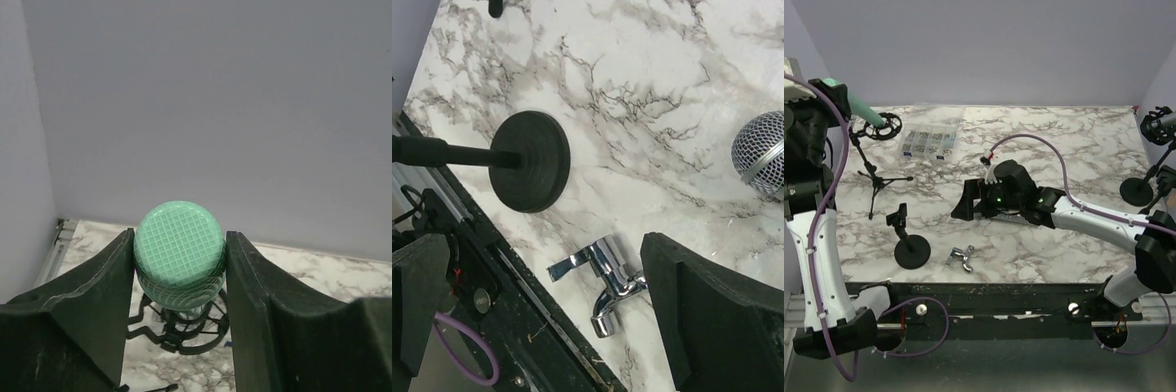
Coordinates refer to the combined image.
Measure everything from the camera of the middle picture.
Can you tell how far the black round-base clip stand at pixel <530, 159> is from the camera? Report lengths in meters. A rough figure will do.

0.35 meters.

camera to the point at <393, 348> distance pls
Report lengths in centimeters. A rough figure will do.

9 centimeters.

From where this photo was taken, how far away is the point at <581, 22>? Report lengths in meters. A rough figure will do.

0.34 meters.

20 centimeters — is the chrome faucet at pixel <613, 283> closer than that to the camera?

No.

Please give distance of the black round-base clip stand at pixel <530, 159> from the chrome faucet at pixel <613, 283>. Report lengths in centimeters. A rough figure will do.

15 centimeters.

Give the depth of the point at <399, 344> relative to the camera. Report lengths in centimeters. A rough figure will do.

10 centimeters.

